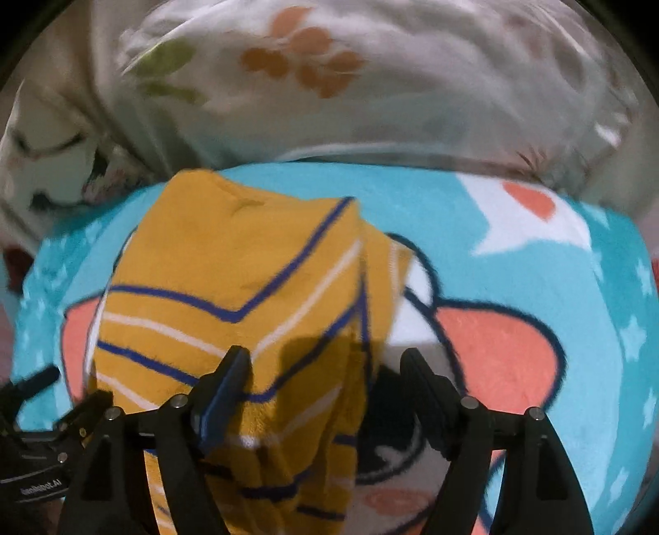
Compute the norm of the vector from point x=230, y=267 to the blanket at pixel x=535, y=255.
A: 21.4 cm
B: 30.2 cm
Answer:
A
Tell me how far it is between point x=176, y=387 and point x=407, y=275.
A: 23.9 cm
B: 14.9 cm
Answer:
B
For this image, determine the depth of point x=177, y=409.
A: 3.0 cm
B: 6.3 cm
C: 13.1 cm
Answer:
B
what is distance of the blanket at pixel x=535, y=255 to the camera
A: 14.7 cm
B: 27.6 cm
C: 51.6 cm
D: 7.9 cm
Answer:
A
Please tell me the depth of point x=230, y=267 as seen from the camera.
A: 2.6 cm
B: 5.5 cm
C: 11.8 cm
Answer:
C
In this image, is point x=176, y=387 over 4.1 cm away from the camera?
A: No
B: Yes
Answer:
B
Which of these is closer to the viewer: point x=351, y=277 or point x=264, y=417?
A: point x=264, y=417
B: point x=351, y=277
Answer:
A
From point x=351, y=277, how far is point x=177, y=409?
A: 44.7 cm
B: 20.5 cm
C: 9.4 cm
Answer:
C
